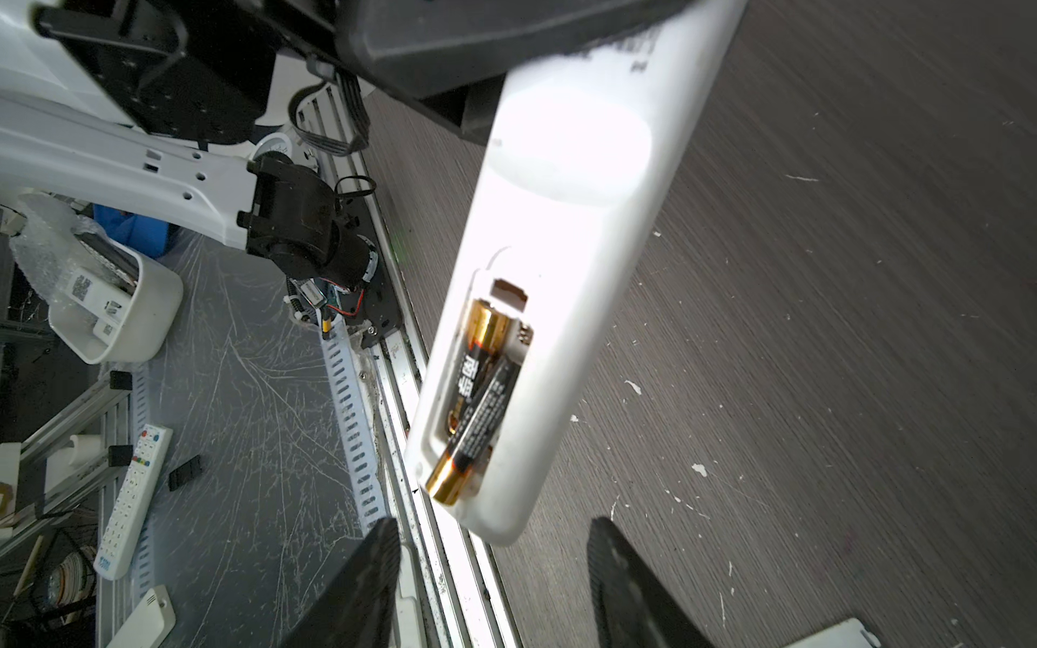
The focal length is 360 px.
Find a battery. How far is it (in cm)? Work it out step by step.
Location: (484, 414)
Endpoints: (438, 501), (512, 361)
Size in pixels = sqrt((512 - 438)^2 + (501 - 361)^2) = 158 px
Actual size ≈ 4.2 cm
Depth = focal length * actual size / size in pixels = 360 * 4.2 / 158 = 9.6 cm
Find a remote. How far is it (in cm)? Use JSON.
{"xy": [120, 536], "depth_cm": 48.3}
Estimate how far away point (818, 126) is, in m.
0.31
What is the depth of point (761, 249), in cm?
30.4
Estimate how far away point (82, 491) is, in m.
0.55
